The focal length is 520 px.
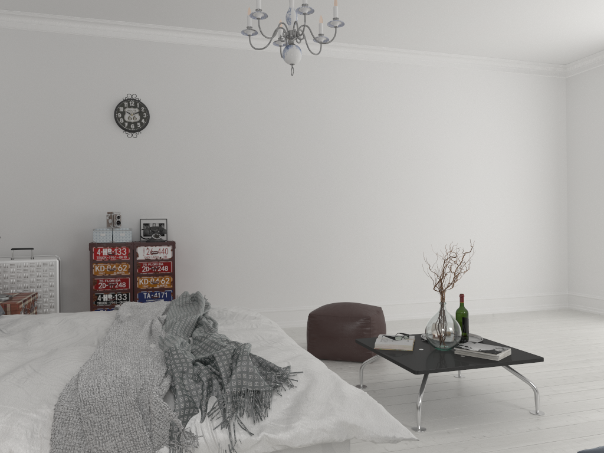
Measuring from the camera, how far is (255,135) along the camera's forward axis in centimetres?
542

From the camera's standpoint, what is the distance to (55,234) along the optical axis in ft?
16.0

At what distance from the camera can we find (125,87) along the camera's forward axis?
5.05 meters

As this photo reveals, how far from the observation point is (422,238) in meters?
5.98

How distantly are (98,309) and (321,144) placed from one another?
2.78 meters

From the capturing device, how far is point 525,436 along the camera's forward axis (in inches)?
104

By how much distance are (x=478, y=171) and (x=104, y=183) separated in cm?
417

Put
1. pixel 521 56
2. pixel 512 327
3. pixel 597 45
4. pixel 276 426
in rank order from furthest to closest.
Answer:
pixel 521 56
pixel 597 45
pixel 512 327
pixel 276 426

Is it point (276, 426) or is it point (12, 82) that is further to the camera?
point (12, 82)

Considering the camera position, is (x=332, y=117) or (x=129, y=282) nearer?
(x=129, y=282)

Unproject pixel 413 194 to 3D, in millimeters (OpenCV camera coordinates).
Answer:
(1272, -366, 5953)

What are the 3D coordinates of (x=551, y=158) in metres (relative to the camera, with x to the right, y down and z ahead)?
(3.10, -0.85, 6.51)

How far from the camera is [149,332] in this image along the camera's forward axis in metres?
2.53

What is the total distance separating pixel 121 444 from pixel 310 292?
403 centimetres

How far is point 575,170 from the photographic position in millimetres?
6448

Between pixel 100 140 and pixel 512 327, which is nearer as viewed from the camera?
pixel 100 140

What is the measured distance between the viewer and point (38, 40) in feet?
15.9

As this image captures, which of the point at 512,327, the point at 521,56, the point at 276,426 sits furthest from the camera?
the point at 521,56

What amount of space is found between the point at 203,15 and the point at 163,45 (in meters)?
0.58

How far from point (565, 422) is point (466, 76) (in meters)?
4.41

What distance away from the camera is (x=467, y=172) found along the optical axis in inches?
242

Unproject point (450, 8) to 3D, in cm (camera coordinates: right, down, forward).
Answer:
(135, -198, 474)

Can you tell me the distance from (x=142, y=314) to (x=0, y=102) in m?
3.03
